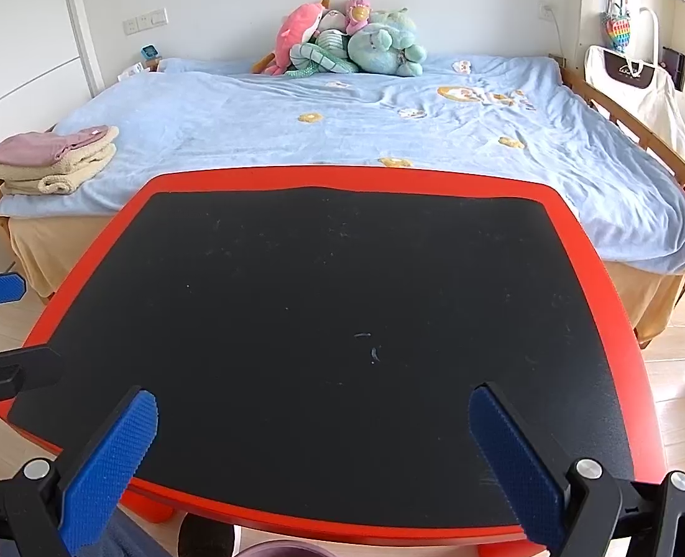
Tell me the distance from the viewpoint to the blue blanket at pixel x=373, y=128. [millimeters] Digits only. 881
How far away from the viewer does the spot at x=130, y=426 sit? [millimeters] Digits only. 85
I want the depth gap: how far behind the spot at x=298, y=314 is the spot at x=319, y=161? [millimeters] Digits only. 360
